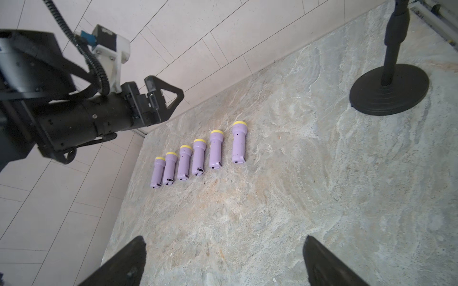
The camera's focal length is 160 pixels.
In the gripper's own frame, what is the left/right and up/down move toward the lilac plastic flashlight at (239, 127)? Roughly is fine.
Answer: Right: 50 mm and down: 73 mm
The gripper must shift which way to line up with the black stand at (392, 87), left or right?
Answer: Right
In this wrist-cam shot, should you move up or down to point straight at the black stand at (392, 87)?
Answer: Up
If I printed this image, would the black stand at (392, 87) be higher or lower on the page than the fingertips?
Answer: Higher
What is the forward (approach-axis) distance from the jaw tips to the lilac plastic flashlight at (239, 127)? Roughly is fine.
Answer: Approximately 415 mm
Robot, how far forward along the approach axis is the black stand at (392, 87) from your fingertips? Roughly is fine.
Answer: Approximately 285 mm
